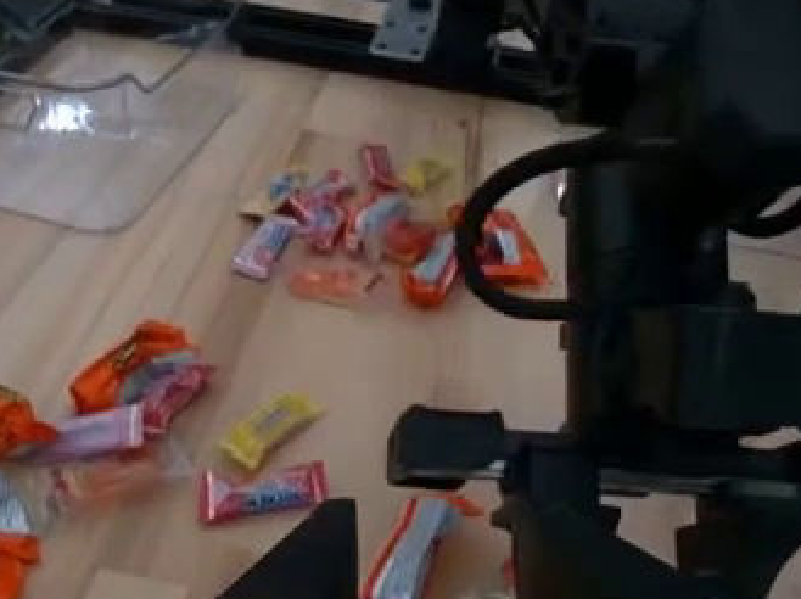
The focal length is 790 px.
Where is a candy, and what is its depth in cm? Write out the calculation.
Position in the image: (290, 490)
Opposite edges: (201, 497), (325, 486)
Apparent size = sqrt((325 - 201)**2 + (497 - 486)**2) = 124 px
Actual size ~ 5.9 cm
Distance from the camera = focal length * actual size / apparent size = 790 * 5.9 / 124 = 37.6 cm
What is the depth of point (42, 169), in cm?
56.1
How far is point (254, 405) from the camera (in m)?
0.426
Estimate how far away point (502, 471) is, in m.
0.253
